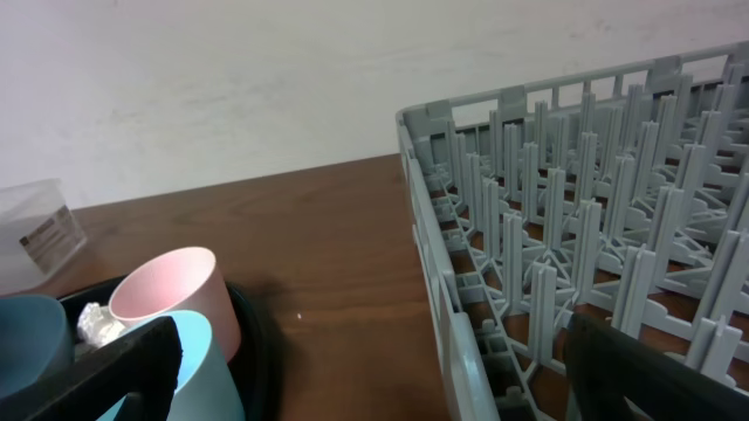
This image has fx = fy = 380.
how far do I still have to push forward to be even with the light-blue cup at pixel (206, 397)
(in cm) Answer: 7.4 cm
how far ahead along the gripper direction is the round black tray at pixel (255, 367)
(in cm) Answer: 13.3 cm
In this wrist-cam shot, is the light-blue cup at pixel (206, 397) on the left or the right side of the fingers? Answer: left
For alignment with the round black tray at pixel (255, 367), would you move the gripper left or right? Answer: left
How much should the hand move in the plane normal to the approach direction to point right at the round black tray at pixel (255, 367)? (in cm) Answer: left 8.6 cm; down 15.2 cm
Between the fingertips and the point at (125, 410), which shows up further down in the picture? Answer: the point at (125, 410)
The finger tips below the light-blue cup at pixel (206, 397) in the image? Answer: no
